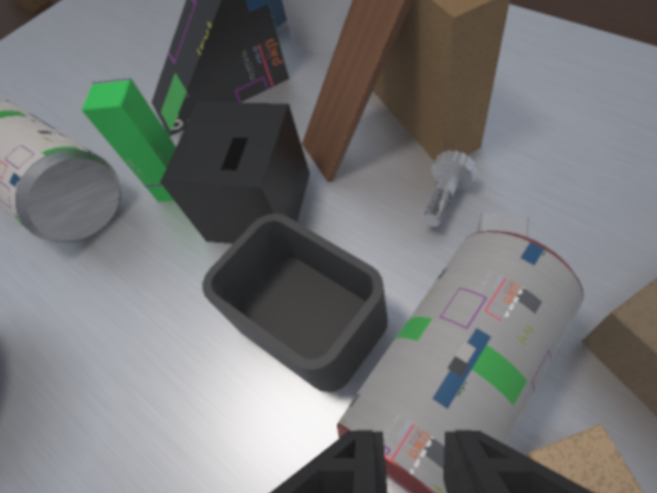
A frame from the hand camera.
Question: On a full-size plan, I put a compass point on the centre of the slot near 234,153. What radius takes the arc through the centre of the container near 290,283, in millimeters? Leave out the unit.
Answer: 84

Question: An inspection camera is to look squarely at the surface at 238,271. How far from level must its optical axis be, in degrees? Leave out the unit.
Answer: 0

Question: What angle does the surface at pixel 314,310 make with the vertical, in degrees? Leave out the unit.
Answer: 90

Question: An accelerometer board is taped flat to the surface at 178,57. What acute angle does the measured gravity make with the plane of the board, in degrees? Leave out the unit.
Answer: 46

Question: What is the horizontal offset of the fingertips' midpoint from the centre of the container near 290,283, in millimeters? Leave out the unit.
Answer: 108

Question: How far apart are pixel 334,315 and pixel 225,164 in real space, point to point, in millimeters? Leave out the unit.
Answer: 108

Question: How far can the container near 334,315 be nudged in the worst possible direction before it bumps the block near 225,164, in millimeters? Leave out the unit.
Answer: 6

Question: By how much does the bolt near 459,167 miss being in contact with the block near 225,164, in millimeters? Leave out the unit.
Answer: 85

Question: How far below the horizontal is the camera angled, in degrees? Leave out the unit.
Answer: 56

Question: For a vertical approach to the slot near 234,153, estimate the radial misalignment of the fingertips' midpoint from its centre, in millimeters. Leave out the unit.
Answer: 192

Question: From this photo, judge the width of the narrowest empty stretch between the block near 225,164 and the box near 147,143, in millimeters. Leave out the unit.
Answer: 25

